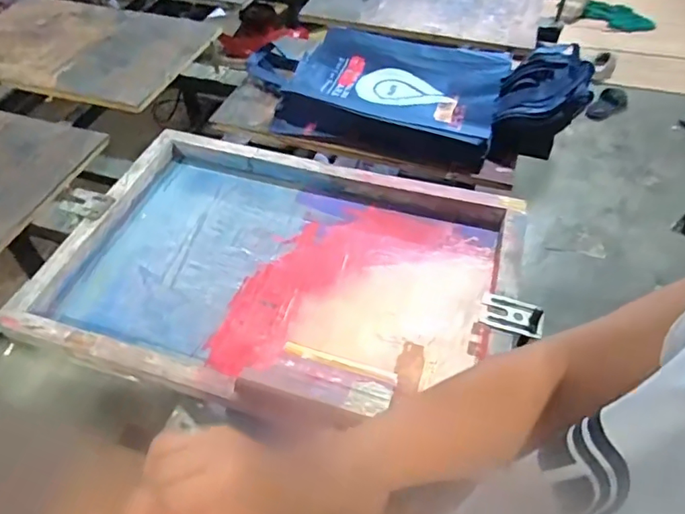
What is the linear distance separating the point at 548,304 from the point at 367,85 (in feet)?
4.710

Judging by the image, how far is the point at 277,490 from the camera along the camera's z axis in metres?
0.379

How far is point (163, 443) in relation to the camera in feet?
1.203

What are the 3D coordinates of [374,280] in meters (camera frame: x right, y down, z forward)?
(0.048, 0.035, 0.786)

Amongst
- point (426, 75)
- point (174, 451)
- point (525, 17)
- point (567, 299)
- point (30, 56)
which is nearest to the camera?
point (174, 451)

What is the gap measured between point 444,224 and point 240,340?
37.6 cm

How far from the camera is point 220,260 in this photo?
81.4 centimetres

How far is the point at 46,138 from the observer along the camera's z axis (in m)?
0.982

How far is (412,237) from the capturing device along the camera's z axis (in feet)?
2.746

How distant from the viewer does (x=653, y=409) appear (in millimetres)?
280

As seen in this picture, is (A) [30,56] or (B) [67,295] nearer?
(B) [67,295]

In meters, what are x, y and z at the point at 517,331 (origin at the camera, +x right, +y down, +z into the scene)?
(0.226, 0.096, 0.686)

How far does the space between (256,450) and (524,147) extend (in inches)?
33.85

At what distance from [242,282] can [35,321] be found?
0.921 feet

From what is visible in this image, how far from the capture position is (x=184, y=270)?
790 millimetres

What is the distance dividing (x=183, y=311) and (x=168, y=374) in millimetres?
118

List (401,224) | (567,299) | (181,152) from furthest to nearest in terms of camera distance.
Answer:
(567,299) > (181,152) > (401,224)

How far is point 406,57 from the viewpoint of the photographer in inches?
43.92

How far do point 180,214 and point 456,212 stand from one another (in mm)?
465

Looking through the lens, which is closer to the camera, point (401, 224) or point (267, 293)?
point (267, 293)

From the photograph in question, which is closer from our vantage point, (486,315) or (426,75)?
(486,315)

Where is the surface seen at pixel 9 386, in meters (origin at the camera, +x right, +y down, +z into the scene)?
(-0.809, 0.314, 1.228)

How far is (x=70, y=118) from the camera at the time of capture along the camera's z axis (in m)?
1.155
